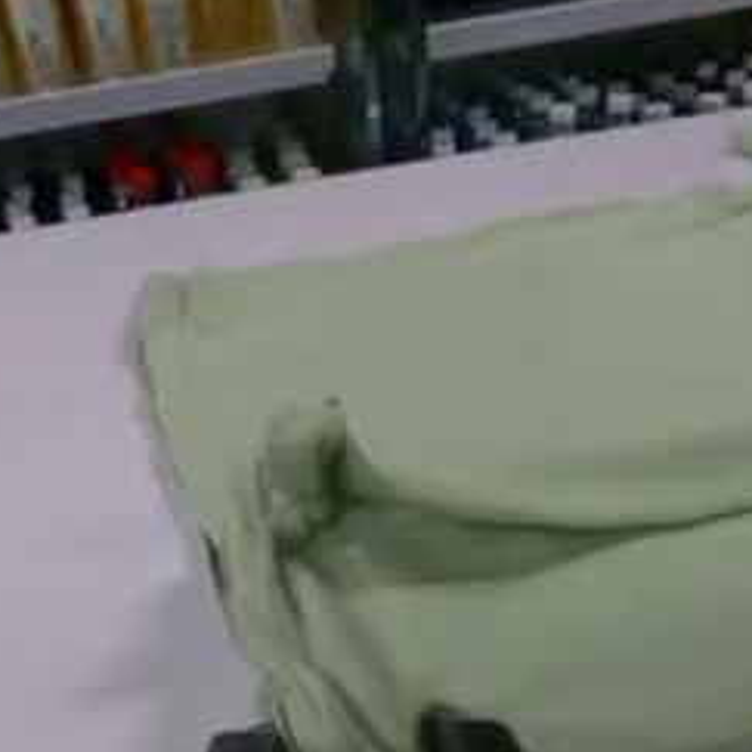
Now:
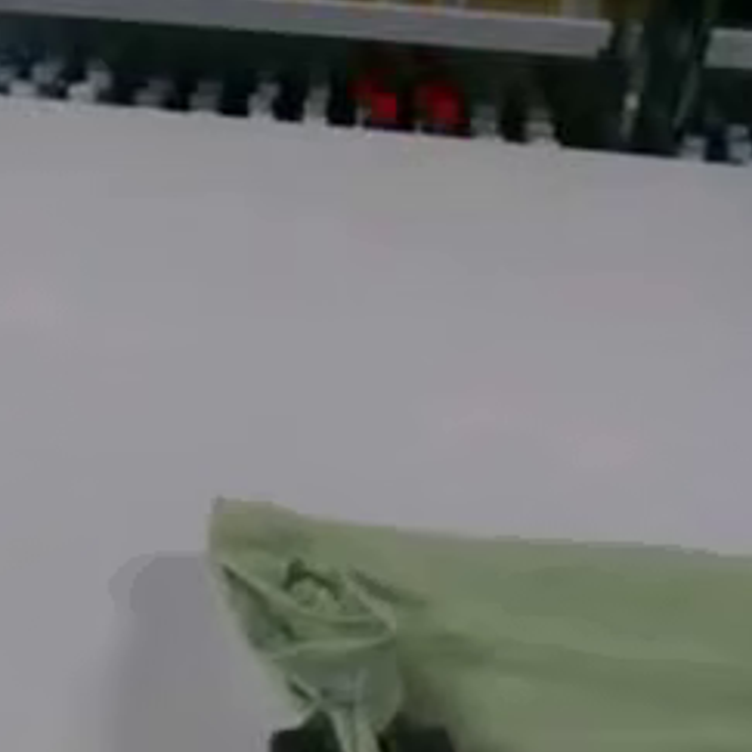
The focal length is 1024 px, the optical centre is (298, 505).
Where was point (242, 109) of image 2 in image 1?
[1, 221]
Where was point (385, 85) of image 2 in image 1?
[135, 158]
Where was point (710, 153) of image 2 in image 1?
[458, 141]
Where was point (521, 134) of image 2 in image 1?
[280, 171]
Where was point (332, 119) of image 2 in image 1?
[93, 206]
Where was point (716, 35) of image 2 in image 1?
[430, 32]
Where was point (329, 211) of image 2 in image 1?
[118, 307]
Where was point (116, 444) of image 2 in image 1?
out of view
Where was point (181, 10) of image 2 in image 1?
out of view
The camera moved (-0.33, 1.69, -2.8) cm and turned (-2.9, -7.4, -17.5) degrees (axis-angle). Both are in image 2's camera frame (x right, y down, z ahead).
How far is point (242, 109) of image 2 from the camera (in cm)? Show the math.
Match in image 1: (1, 221)
Lens distortion: small
With the camera's turn undone = (1, 221) rotated by (2.9, 7.4, 17.5) degrees = (239, 116)
Disparity in y = 116 − 109 = 7 px, too small to triangulate
Depth by eye ≈ 136.5 cm
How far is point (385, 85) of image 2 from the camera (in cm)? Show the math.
Match in image 1: (135, 158)
Lens distortion: small
With the camera's turn undone = (135, 158) rotated by (2.9, 7.4, 17.5) degrees = (386, 88)
Disparity in y = 88 − 85 = 3 px, too small to triangulate
Depth by eye ≈ 136.9 cm
